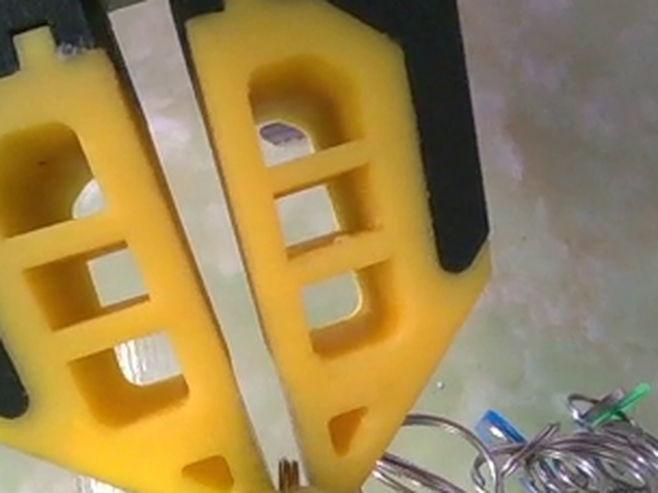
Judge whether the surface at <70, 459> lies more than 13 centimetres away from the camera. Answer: no
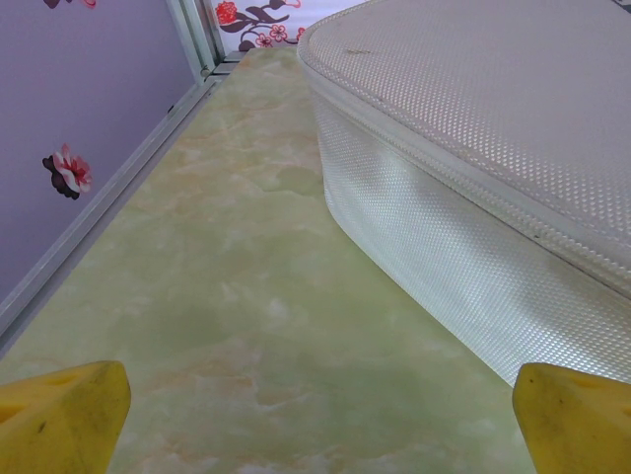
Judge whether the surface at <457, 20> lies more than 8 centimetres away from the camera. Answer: yes
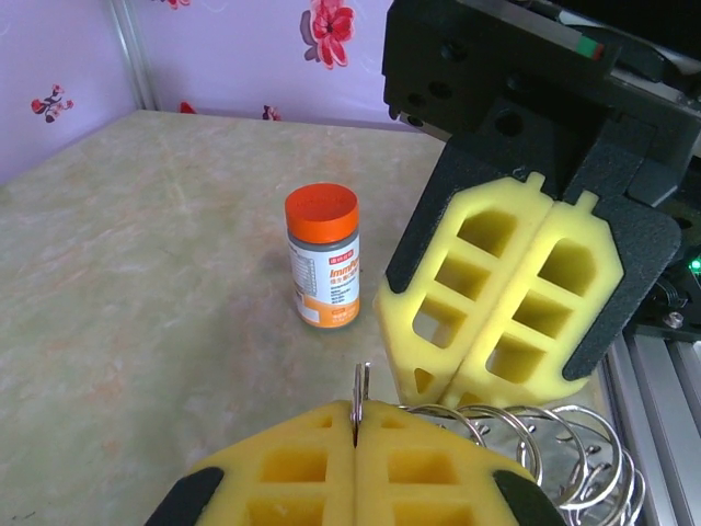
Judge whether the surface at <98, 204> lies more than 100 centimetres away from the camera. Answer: no
